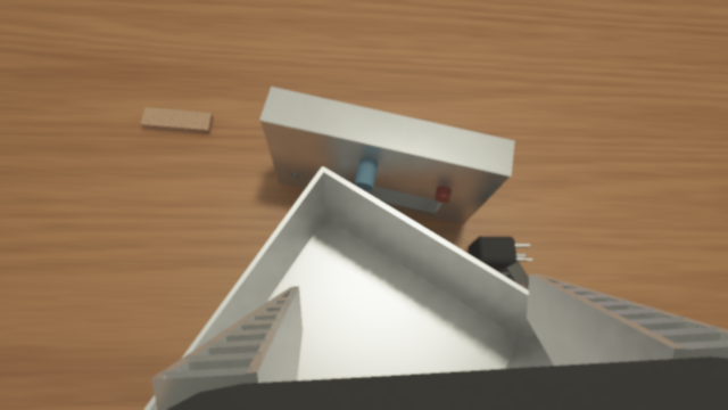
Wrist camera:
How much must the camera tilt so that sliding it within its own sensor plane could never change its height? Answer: 20 degrees
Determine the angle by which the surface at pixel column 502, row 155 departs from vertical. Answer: 90 degrees
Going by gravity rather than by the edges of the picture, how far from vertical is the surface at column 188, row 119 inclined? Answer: 90 degrees
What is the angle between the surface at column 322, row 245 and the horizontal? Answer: 0 degrees
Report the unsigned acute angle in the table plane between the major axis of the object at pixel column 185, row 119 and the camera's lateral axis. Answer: 3 degrees
